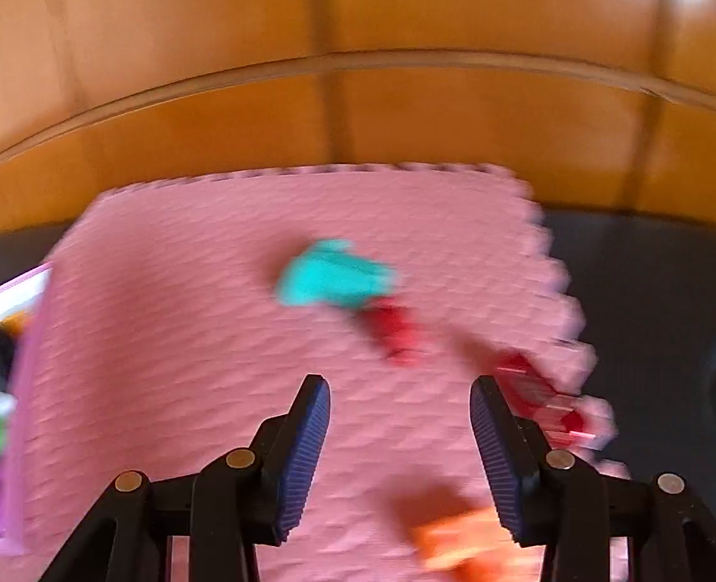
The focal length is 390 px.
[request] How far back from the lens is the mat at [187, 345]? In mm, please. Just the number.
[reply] 276
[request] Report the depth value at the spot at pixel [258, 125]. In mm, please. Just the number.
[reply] 432
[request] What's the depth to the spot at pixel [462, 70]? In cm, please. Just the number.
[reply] 35.9
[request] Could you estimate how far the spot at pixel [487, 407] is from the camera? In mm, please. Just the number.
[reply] 95
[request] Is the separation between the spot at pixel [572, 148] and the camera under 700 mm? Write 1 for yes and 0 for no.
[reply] 1
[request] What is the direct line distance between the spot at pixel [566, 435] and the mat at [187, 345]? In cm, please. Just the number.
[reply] 26.4
